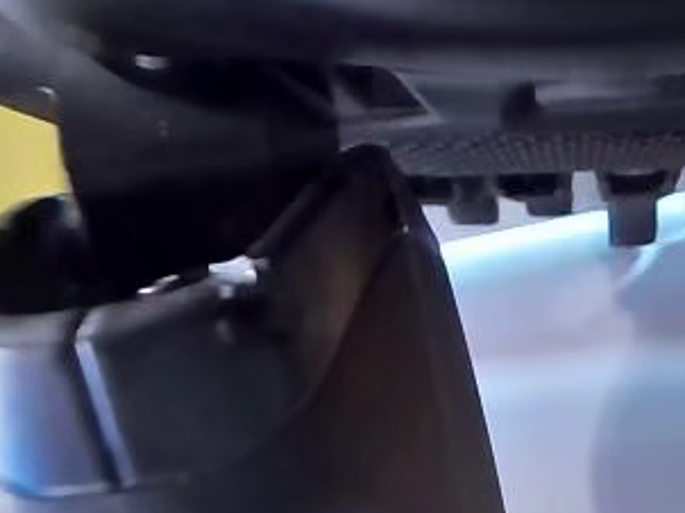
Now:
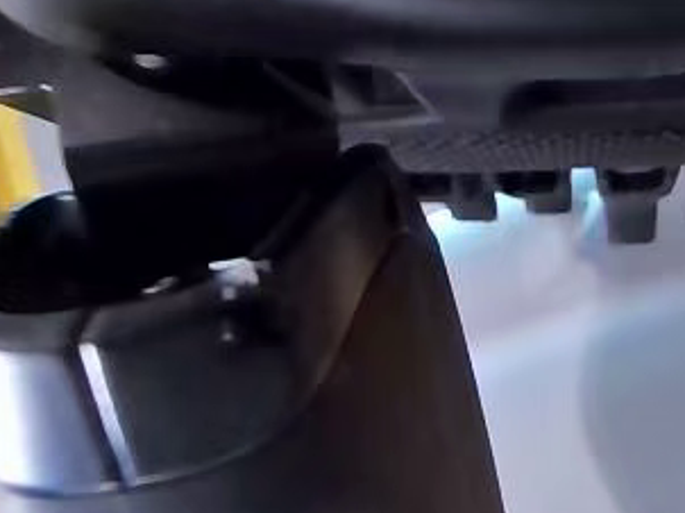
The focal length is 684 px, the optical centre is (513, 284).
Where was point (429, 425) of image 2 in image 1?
on the gripper
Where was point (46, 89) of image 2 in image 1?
on the gripper
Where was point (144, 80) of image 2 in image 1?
on the gripper
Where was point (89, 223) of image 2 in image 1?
on the gripper
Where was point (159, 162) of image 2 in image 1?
on the gripper
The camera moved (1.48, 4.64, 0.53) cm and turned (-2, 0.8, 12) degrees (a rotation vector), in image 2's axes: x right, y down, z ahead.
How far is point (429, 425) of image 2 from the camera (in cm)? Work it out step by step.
In image 1: it moves with the camera, so can't triangulate
Depth ≈ 7.8 cm
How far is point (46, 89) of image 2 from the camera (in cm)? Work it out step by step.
In image 1: it moves with the camera, so can't triangulate
Depth ≈ 6.8 cm
